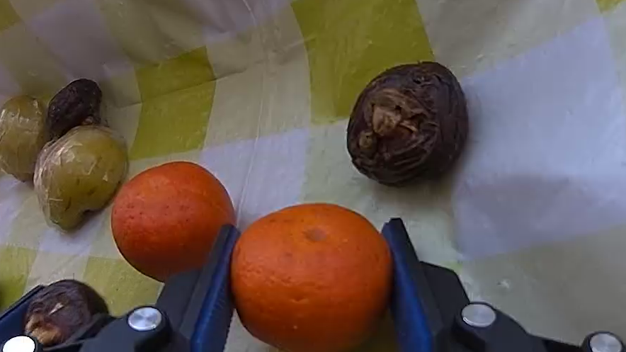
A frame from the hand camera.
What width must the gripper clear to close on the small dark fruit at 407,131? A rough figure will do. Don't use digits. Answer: four centimetres
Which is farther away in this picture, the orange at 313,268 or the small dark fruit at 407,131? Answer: the small dark fruit
